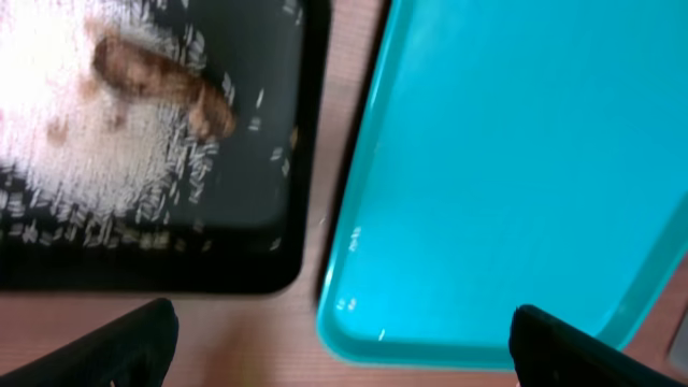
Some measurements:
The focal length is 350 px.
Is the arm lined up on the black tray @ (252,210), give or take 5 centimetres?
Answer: no
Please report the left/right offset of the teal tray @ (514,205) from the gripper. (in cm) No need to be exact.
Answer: right 13 centimetres
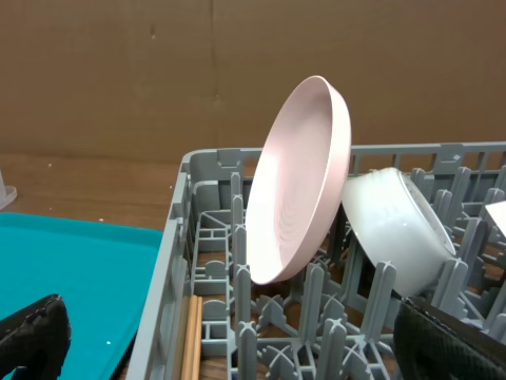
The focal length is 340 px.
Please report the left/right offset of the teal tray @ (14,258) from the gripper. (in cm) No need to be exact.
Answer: left 26 centimetres
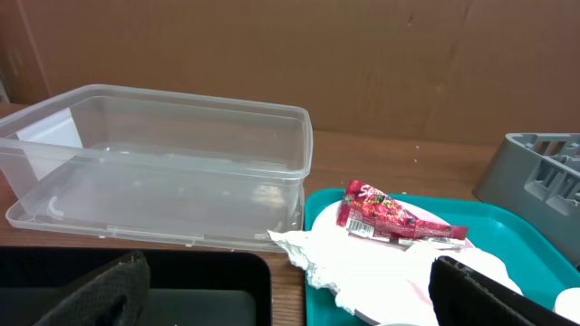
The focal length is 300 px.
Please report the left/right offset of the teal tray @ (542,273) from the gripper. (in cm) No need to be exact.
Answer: right 29 centimetres
